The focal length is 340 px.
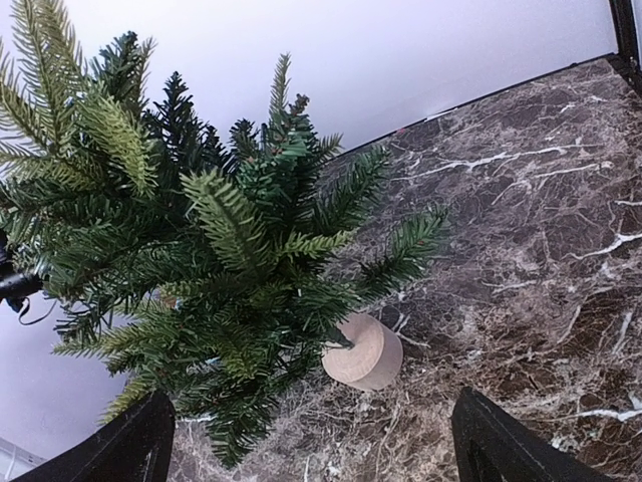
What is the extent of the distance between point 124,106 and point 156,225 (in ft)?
0.208

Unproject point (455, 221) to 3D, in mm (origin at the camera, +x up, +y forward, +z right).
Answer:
(25, 405, 180)

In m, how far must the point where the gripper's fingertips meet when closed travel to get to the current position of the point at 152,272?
0.110

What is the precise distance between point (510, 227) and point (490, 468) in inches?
13.18

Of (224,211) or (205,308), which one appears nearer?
(224,211)

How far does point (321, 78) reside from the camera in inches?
22.21

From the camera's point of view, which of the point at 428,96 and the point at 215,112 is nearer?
the point at 428,96

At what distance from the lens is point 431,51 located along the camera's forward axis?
1.578 ft

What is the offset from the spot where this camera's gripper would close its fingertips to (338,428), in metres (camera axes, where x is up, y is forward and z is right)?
(-0.158, 0.254, 0.029)

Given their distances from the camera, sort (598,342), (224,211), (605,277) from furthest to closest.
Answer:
(605,277) > (598,342) > (224,211)

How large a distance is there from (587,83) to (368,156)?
44.8cm

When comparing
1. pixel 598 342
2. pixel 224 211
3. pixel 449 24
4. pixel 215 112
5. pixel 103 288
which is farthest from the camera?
pixel 215 112

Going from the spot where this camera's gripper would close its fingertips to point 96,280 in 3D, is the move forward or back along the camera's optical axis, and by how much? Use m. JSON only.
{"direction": "forward", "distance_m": 0.050}

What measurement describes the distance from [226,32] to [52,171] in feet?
1.662

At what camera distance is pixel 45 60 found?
99 millimetres

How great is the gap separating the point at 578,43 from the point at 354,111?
43.4 centimetres

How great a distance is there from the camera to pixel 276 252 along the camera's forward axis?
0.597 ft

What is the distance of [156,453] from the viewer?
0.274ft

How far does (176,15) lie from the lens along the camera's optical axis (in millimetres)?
486

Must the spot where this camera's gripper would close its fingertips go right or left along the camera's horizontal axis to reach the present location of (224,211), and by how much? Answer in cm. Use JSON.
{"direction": "left", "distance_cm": 3.2}

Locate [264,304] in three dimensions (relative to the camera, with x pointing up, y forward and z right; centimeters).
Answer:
(-3.9, 20.7, -2.9)

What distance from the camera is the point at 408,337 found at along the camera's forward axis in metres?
0.361

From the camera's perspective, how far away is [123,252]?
0.152m

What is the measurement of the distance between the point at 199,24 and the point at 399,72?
362 mm

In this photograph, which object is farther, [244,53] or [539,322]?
[244,53]

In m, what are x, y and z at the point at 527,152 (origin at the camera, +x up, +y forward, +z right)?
(0.118, 0.382, 0.284)

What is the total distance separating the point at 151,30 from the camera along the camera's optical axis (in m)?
0.513
